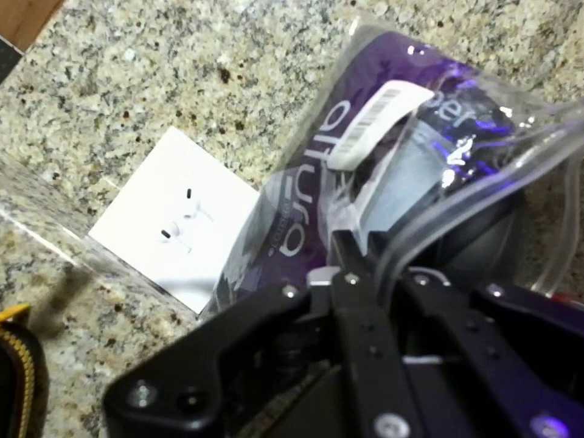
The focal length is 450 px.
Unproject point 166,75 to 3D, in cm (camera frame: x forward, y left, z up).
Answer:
(35.7, 10.1, 11.6)

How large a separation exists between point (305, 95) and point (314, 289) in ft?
0.894

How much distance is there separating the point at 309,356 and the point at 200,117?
11.02 inches

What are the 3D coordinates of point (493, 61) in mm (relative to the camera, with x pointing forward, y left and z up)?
(382, -171, 134)

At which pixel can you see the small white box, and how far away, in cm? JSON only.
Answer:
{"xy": [177, 225], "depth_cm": 32.2}

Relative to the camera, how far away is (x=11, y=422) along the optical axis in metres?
0.214

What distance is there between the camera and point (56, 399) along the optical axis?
25.3 centimetres

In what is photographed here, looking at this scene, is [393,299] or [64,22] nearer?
[393,299]

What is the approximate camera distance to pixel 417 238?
138 millimetres

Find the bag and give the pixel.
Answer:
[311,183]

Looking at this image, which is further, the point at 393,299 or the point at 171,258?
the point at 171,258

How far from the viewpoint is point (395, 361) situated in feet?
0.289

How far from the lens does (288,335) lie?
0.119m

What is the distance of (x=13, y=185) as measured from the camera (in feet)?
0.897

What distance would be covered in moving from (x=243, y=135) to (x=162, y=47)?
95 millimetres

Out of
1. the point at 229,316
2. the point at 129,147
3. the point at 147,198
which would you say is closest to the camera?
the point at 229,316

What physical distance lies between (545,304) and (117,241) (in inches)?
10.94

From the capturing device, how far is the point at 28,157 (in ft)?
1.156

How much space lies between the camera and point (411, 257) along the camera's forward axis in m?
0.139
